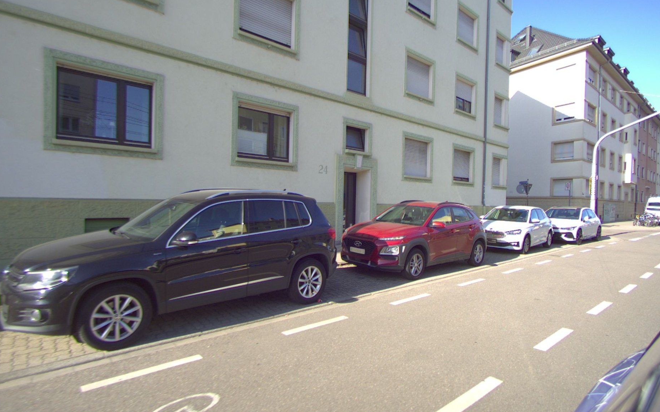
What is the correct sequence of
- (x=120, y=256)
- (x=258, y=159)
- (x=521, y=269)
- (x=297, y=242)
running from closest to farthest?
(x=120, y=256) < (x=297, y=242) < (x=521, y=269) < (x=258, y=159)

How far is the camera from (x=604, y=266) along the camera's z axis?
8.94 metres

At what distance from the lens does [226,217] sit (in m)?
5.41

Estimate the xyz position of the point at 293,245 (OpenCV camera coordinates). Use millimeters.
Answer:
(-531, 555, 5186)

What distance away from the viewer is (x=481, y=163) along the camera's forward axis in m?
17.5

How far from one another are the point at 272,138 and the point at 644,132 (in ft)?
177

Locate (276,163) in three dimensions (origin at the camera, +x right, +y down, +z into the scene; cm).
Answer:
(-147, -115, 980)

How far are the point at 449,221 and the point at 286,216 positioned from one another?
4548 millimetres

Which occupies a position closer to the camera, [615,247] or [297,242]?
[297,242]

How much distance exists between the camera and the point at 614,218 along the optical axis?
3346cm

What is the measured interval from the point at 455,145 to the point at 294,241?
13043 mm

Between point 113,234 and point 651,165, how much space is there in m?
63.7

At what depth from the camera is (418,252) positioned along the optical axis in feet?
23.7

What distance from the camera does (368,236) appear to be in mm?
7306

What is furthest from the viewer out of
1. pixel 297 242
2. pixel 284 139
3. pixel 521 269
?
pixel 284 139

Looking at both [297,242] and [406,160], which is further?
[406,160]

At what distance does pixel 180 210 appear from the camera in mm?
4400

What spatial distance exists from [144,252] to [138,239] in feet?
0.84

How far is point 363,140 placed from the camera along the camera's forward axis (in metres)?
12.5

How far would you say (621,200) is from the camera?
1488 inches

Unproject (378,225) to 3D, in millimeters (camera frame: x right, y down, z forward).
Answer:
(1029, 396, 7572)

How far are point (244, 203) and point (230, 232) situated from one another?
658 mm

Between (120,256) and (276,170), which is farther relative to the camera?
(276,170)
